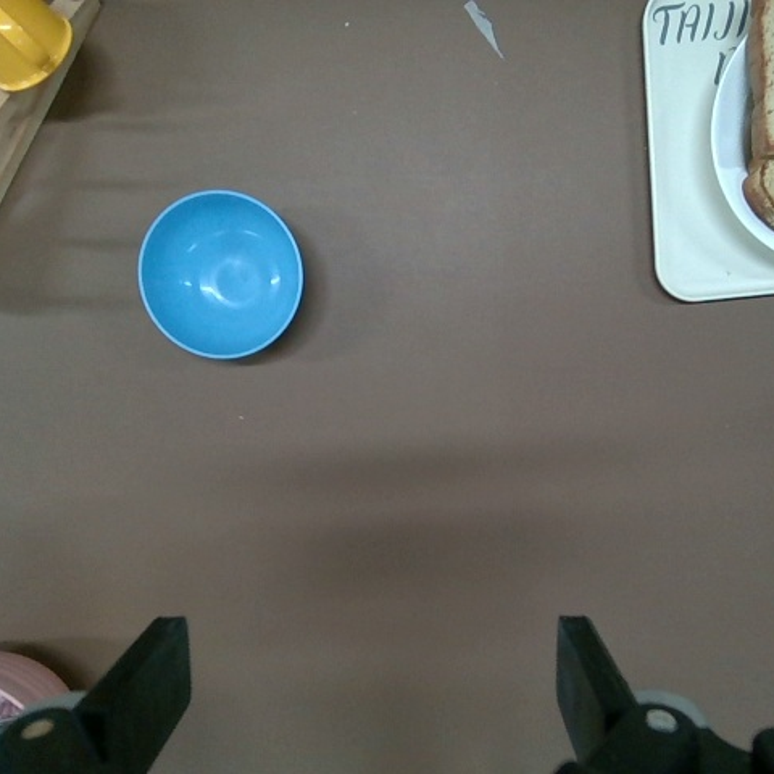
Operator: Estimate the distance that separates the blue bowl at pixel (x=221, y=262) and the tray at pixel (x=708, y=258). Answer in cm. A rough figure will do.
Robot: About 43 centimeters.
Operator: What depth does the camera see the tray at pixel (x=708, y=258) at (cm)? A rough figure will do.
Robot: Estimated at 55 centimeters.
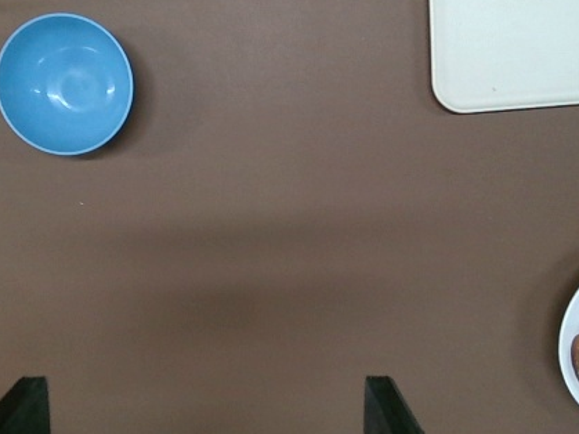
Operator: What depth does the camera see the blue bowl at pixel (x=64, y=76) at (cm)? A rough figure will do.
Robot: Estimated at 55 centimeters.
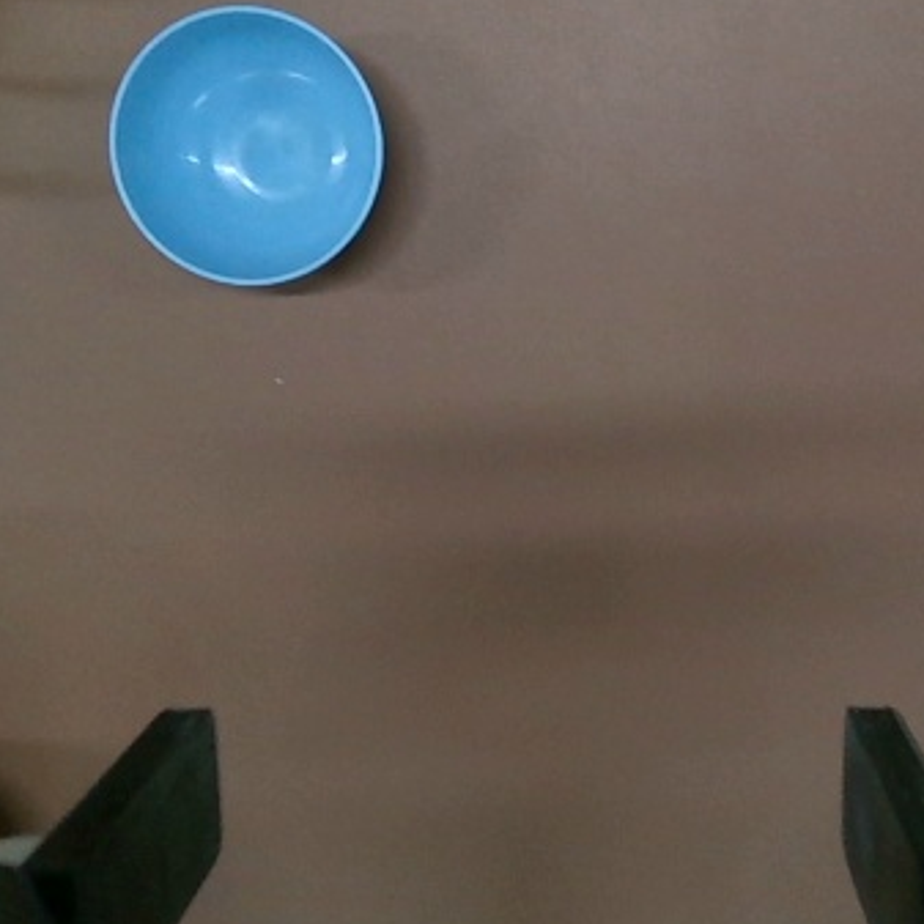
Operator: What depth does the camera see the blue bowl at pixel (x=248, y=141) at (cm)? A rough figure will do.
Robot: Estimated at 56 centimeters.
